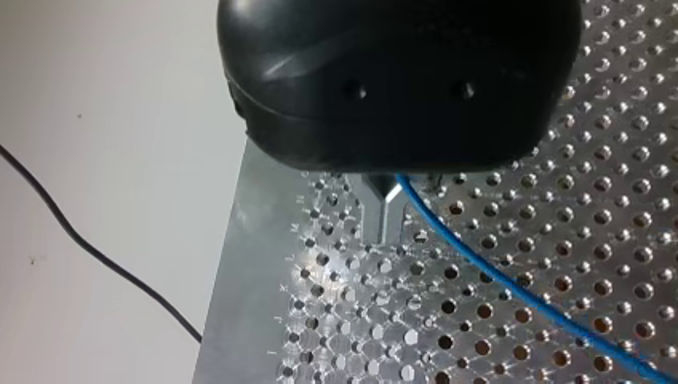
From the lens, pixel (250, 168) is about 34.3 centimetres away.
Pixel (363, 320) lies at roughly 29.3 centimetres from the camera.
Measured from the camera, the farther of pixel (223, 239) and pixel (630, 272) is pixel (223, 239).
Pixel (648, 90) sits 29.1 centimetres from the camera.
Measured from the camera, pixel (565, 236) is 27.7 centimetres away.
Pixel (605, 325) is at a depth of 26.1 centimetres.
